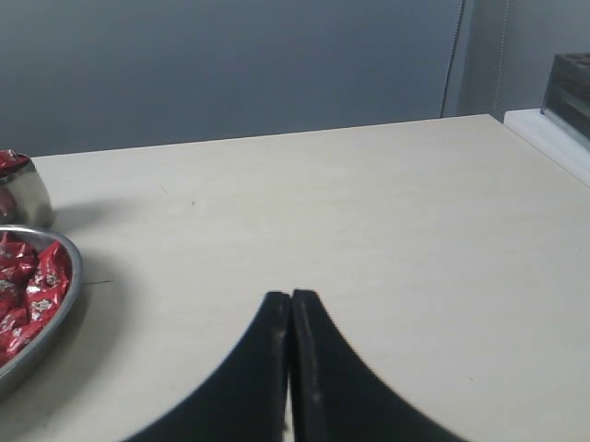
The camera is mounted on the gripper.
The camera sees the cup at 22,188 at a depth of 46 cm.
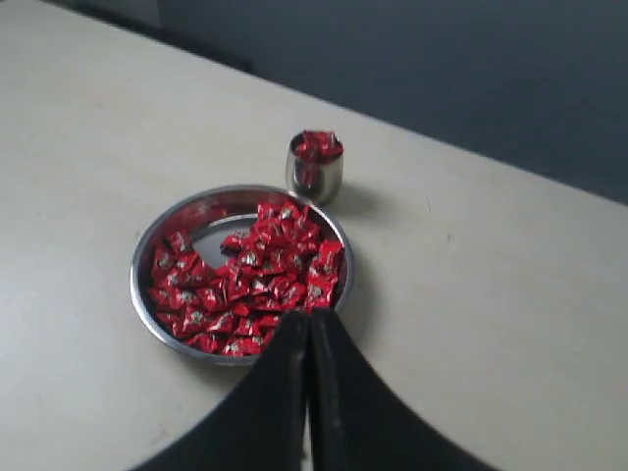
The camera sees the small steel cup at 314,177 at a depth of 58 cm.
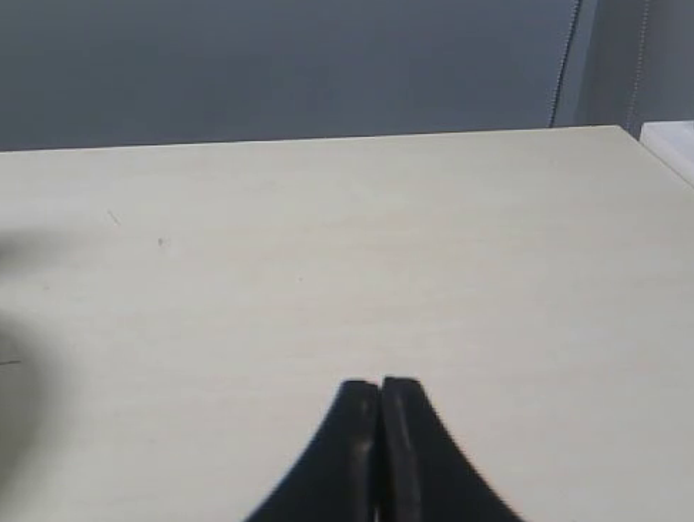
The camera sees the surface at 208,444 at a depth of 37 cm.
